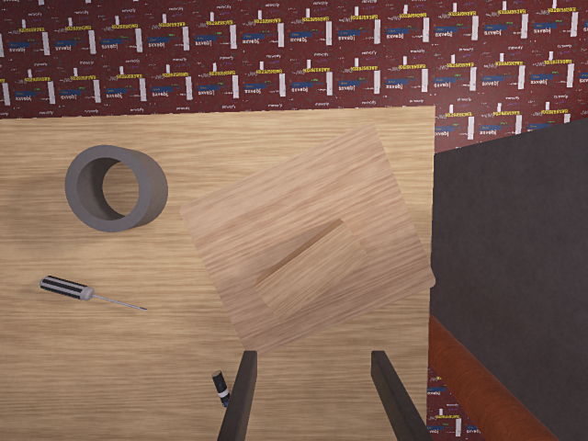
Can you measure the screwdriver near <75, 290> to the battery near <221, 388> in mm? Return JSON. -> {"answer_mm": 242}
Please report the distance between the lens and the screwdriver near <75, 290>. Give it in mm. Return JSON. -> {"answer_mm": 411}
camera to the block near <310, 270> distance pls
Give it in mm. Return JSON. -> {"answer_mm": 375}
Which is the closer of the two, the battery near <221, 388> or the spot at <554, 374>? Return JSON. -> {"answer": "battery near <221, 388>"}
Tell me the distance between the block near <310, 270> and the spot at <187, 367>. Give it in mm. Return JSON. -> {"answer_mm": 242}
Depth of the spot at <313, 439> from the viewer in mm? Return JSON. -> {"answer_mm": 450}
